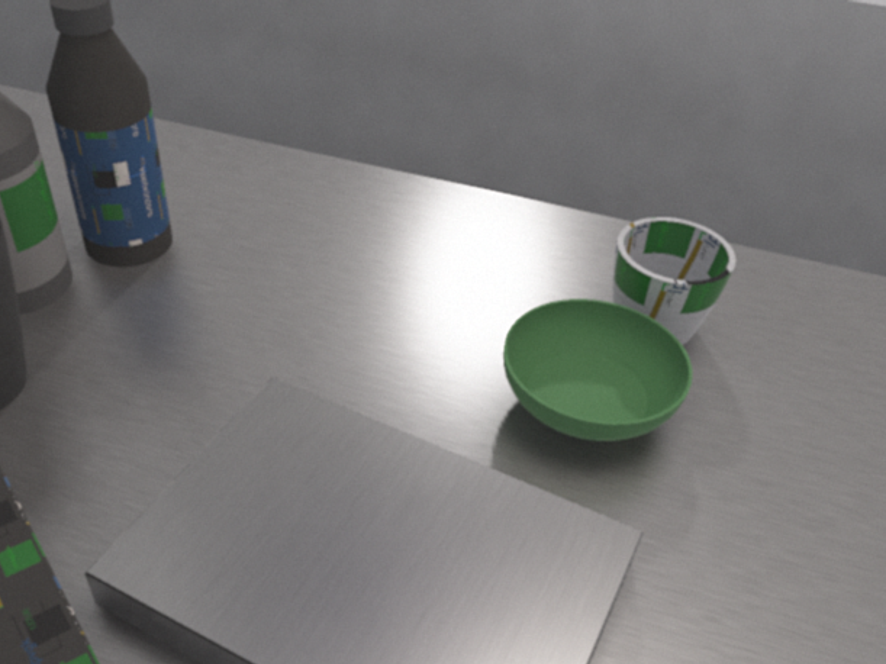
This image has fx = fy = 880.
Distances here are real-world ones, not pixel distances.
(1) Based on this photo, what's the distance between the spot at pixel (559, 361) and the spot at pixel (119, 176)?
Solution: about 10.5 inches
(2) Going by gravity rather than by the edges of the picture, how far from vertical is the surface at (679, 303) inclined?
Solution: about 7°
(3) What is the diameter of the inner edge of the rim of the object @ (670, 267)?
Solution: about 2.2 inches
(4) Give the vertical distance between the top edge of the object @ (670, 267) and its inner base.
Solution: about 1.9 inches
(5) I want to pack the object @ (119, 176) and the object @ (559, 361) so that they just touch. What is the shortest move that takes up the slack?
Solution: about 8.9 inches
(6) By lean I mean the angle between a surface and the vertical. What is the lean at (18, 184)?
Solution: about 0°
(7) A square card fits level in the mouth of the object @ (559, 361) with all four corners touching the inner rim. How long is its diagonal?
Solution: about 3.6 inches
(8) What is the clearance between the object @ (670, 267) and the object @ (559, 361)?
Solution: about 0.3 inches
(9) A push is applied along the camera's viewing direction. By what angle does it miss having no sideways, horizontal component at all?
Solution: about 50°
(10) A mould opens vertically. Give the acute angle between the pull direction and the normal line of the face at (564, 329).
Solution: about 54°
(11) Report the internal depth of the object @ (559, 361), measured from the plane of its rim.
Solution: about 1.0 inches
